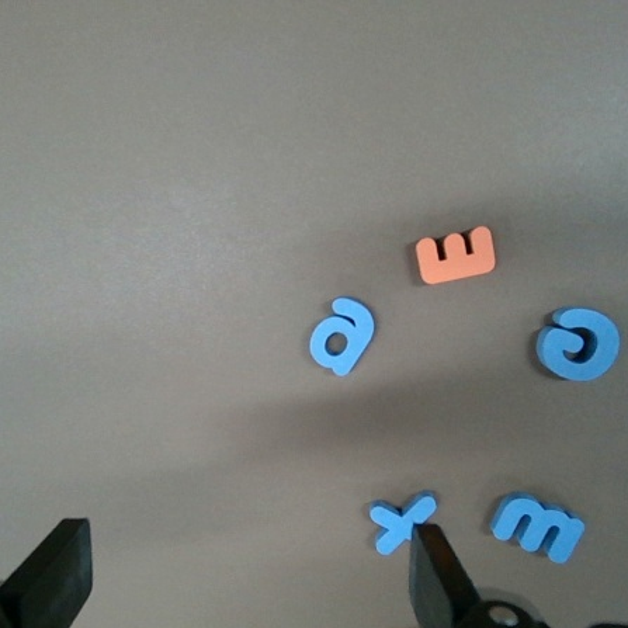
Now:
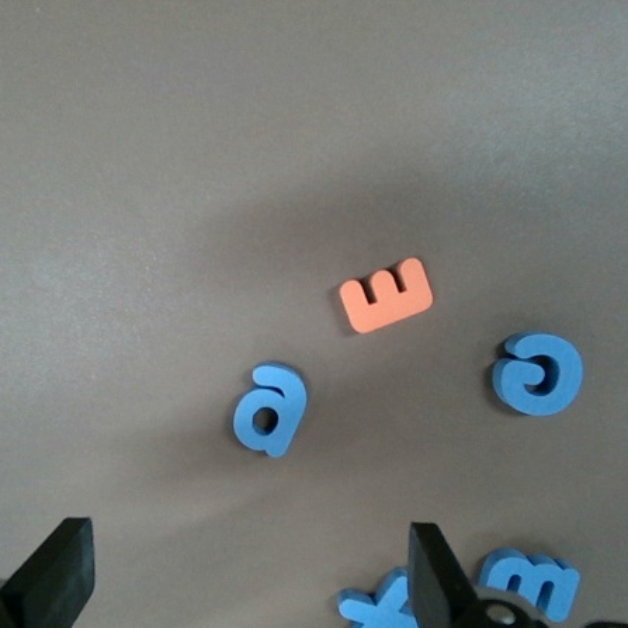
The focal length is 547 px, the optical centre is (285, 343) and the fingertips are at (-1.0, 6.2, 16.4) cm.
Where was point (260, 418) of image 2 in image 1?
[332, 341]
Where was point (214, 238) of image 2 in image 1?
[320, 188]
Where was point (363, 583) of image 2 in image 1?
[394, 498]
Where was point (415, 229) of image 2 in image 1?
[490, 203]
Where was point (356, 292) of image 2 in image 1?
[430, 249]
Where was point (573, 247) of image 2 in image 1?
out of view
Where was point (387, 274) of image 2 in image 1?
[459, 238]
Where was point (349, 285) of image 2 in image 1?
[425, 242]
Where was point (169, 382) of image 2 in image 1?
[263, 301]
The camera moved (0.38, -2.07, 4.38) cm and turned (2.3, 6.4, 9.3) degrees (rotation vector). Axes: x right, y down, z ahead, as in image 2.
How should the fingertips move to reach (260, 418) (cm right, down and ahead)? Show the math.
Match in image 1: (332, 341)
Lens distortion: small
Corrected for the turn = (332, 341) rotated by (-2.3, -6.4, -9.3) degrees = (272, 360)
Parallax in y = 360 - 418 = -58 px
Pixels from centre = 360 - 343 = 17 px
Depth = (focal length × move down - pixels from centre × move ahead) / parallax = (547 × (-2.07) - 17 × 4.38) / (-58) = (-1132.29 - 74.46) / (-58) = -1206.75 / (-58) = 20.8 cm
Right of the camera = (x - centre x) × depth / focal length = (260 - 285) × 20.8 / 547 = -1.0 cm
Down from the camera = (y - centre y) × depth / focal length = (418 - 343) × 20.8 / 547 = 2.9 cm
Offset = (right, down, depth) - fingertips = (-1.0, 2.9, 20.8) - (-1.0, 6.2, 16.4) = (0.0, -3.3, 4.4) cm
Between the fingers? no
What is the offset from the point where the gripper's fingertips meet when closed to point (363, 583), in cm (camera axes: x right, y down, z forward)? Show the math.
Match in image 1: (394, 498)
Lens distortion: small
Corrected for the turn = (394, 498) rotated by (-2.3, -6.4, -9.3) degrees = (358, 504)
Parallax in y = 504 - 583 = -79 px
Pixels from centre = 504 - 343 = 161 px
Depth = (focal length × move down - pixels from centre × move ahead) / parallax = (547 × (-2.07) - 161 × 4.38) / (-79) = (-1132.29 - 705.18) / (-79) = -1837.47 / (-79) = 23.3 cm
Right of the camera = (x - centre x) × depth / focal length = (363 - 285) × 23.3 / 547 = 3.3 cm
Down from the camera = (y - centre y) × depth / focal length = (583 - 343) × 23.3 / 547 = 10.2 cm
Offset = (right, down, depth) - fingertips = (3.3, 10.2, 23.3) - (-1.0, 6.2, 16.4) = (4.3, 4.0, 6.9) cm
Between the fingers? no
